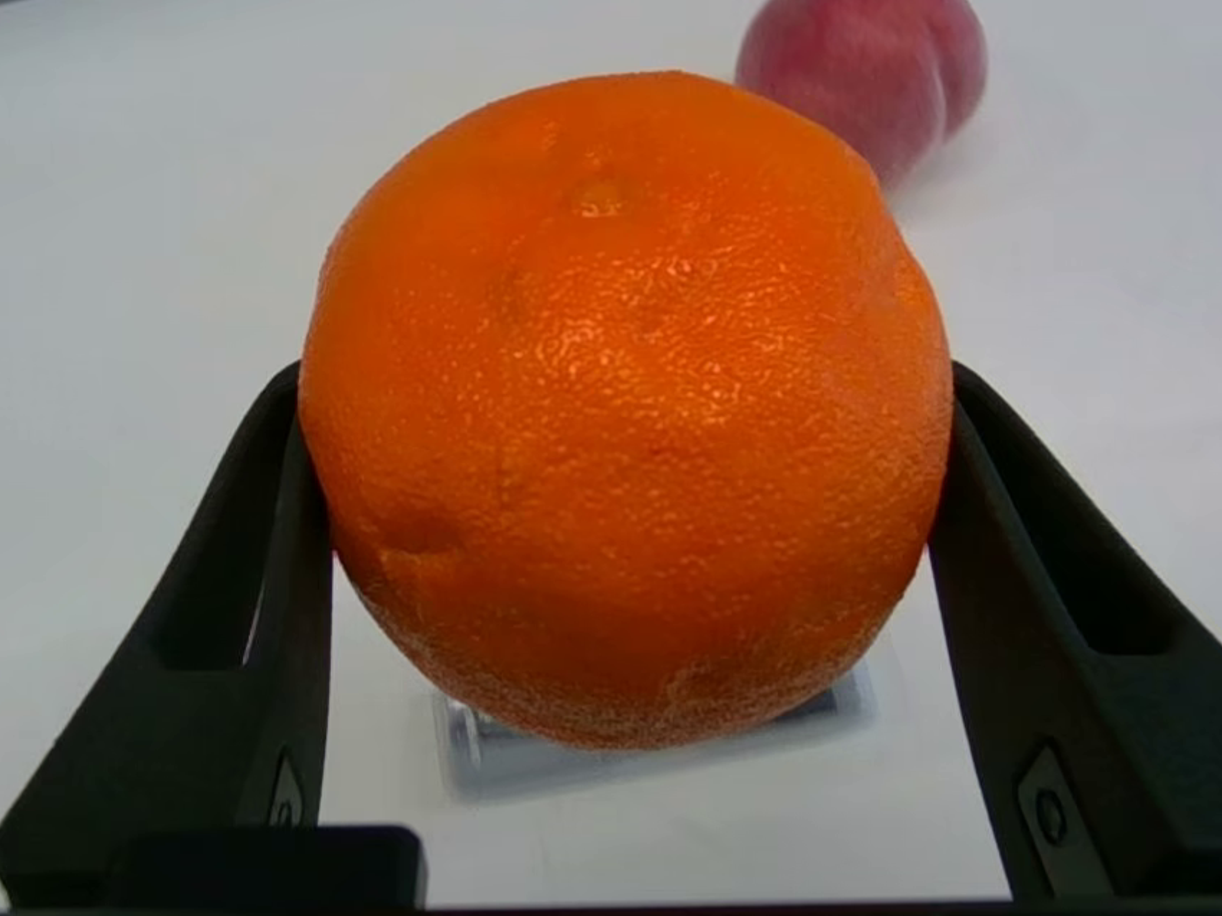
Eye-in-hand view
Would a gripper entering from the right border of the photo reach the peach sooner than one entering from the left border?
yes
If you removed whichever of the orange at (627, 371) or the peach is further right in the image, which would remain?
the orange
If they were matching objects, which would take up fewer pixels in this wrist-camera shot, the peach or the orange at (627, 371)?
the peach
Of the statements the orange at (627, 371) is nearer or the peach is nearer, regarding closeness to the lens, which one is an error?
the peach is nearer
